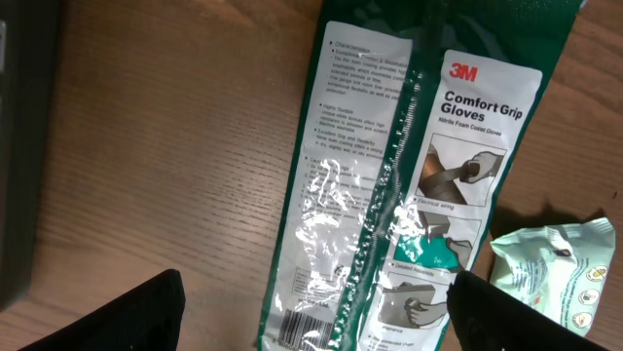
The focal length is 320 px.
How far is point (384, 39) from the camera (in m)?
0.178
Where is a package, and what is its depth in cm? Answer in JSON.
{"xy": [431, 68], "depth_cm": 17.7}
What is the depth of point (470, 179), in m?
0.192
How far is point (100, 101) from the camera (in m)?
0.204
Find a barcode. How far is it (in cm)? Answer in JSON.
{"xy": [306, 331], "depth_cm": 22.8}
